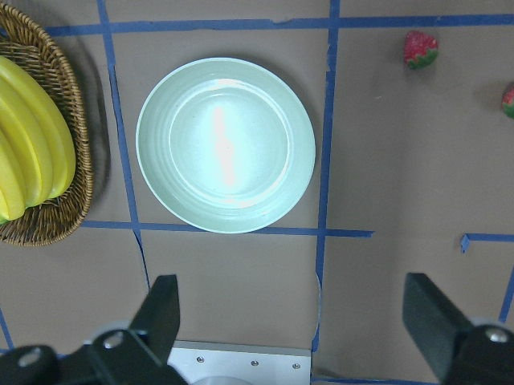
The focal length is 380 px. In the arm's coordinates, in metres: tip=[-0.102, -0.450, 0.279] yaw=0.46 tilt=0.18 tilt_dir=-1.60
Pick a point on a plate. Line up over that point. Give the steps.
Plate: pixel (226, 148)
Going straight down, the gripper lands at: (299, 140)
Error right in the picture ≈ -0.082 m
Error up in the picture ≈ -0.012 m
Picture right, in the arm's axes = (cos(yaw), sin(yaw)) = (cos(0.46), sin(0.46)) = (0.896, 0.444)
Picture up, in the arm's axes = (-sin(yaw), cos(yaw)) = (-0.444, 0.896)
Move = error right × picture right + error up × picture up = -0.082 × (0.896, 0.444) + (-0.012) × (-0.444, 0.896) = (-0.068, -0.047) m
Goal = tip + move = (-0.102, -0.450) + (-0.068, -0.047) = (-0.170, -0.497) m
Distance to move = √((-0.068)² + (-0.047)²) = 0.083 m
Already lined up (within 0.02 m)? 0.083 ≥ 0.02, so no
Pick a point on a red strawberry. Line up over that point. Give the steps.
Red strawberry: pixel (420, 50)
Going straight down, the gripper lands at: (299, 140)
Error right in the picture ≈ 0.112 m
Error up in the picture ≈ 0.089 m
Picture right, in the arm's axes = (cos(yaw), sin(yaw)) = (cos(0.46), sin(0.46)) = (0.896, 0.444)
Picture up, in the arm's axes = (-sin(yaw), cos(yaw)) = (-0.444, 0.896)
Move = error right × picture right + error up × picture up = 0.112 × (0.896, 0.444) + 0.089 × (-0.444, 0.896) = (0.061, 0.129) m
Goal = tip + move = (-0.102, -0.450) + (0.061, 0.129) = (-0.041, -0.321) m
Distance to move = √(0.061² + 0.129²) = 0.143 m
Already lined up (within 0.02 m)? 0.143 ≥ 0.02, so no
